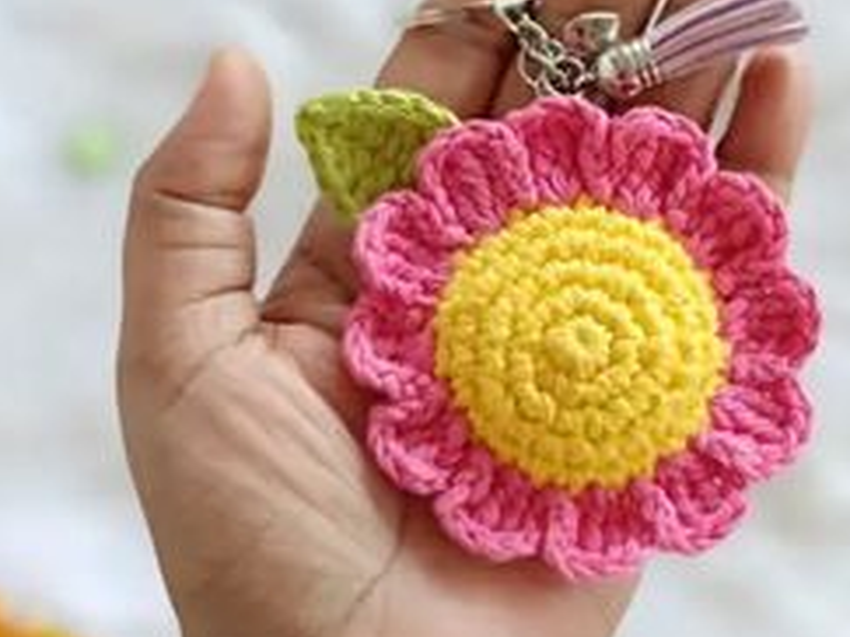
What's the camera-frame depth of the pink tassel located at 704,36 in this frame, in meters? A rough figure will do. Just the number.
0.59

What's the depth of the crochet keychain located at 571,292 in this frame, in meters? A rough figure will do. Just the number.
0.57

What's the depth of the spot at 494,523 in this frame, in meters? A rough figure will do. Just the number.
0.57

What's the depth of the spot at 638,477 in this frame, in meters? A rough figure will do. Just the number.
0.57

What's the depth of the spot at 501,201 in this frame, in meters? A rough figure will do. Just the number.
0.57

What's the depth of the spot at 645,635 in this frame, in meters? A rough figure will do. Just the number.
0.69

